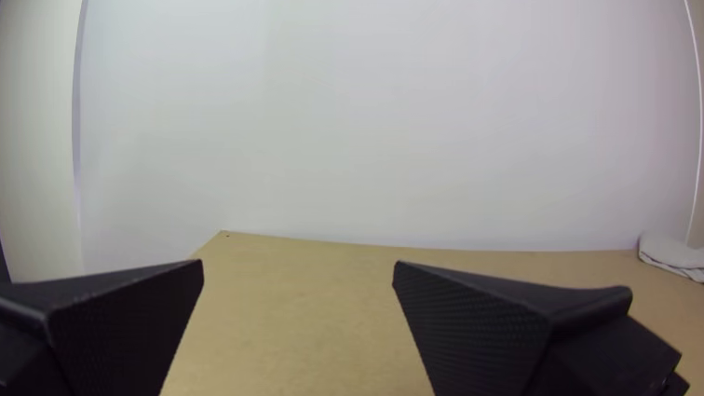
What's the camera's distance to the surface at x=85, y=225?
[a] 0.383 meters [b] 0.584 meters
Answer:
[b]
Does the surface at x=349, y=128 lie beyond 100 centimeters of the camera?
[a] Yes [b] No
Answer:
[b]
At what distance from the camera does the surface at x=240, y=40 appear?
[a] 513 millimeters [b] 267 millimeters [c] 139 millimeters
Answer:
[a]
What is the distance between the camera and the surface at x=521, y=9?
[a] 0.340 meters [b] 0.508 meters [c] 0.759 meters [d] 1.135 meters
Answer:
[b]
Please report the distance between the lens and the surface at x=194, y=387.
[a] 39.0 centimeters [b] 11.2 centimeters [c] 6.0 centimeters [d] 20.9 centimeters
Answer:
[d]
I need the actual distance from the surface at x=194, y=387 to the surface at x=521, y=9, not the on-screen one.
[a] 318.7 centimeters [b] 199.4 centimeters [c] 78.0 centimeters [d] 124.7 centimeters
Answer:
[c]
